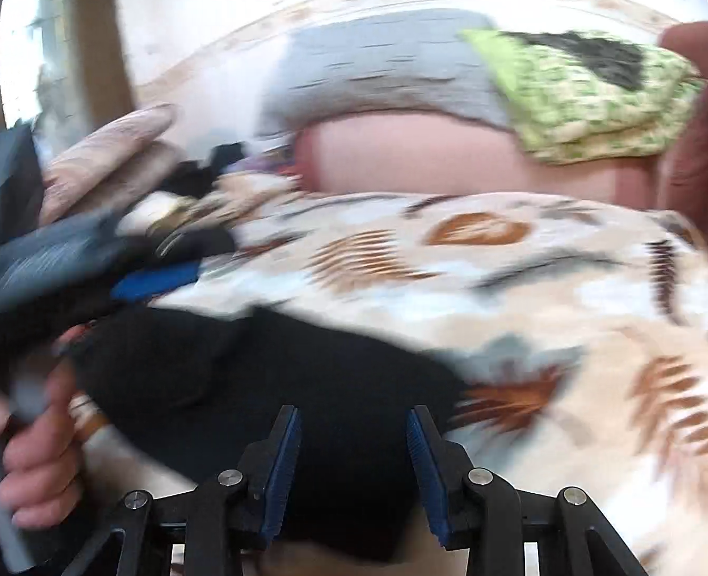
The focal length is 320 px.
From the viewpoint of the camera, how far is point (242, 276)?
38.5 cm

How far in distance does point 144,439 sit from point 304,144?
71.1cm

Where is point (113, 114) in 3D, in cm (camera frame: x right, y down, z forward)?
(-100.0, -78.8, 95.7)

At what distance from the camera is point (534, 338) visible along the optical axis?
0.24 meters

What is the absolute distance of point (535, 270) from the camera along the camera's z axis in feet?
1.06

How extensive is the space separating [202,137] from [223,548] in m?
1.39

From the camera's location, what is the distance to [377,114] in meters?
0.64

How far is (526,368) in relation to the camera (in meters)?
0.21

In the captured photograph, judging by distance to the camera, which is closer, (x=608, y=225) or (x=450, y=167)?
(x=608, y=225)

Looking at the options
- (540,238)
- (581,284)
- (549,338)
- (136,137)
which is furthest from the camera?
(136,137)

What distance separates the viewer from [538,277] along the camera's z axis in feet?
1.02

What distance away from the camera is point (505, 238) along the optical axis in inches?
15.61

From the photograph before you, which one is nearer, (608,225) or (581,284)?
(581,284)

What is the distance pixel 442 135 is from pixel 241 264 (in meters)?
0.46

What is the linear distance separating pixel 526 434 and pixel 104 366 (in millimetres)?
373

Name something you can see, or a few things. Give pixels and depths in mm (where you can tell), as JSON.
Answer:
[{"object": "black pants", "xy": [294, 381]}, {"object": "leaf-print blanket", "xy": [530, 285], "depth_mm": 302}]

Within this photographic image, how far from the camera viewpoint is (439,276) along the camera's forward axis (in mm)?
336

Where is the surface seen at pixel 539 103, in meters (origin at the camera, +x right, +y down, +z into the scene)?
(0.320, -0.336, 0.435)
